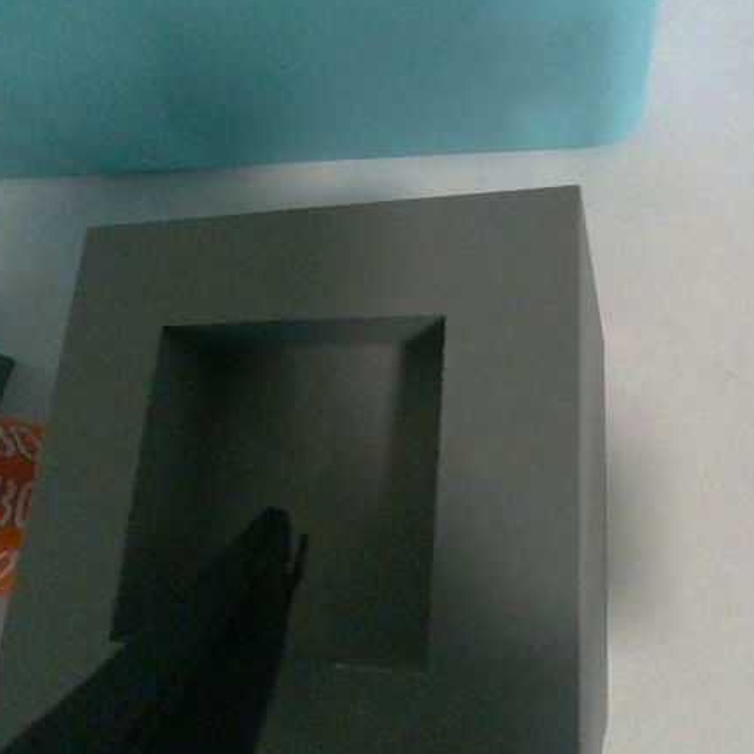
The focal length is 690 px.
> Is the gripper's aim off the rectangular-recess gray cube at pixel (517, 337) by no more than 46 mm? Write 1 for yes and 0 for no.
1
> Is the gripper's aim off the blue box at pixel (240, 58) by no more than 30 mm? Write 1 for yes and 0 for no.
0
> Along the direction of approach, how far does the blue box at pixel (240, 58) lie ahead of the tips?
Roughly 10.4 cm ahead of the tips.
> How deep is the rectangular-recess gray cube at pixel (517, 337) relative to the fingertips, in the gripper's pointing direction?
Looks like 1.3 cm.
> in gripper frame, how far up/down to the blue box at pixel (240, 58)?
It's 5.0 cm up.
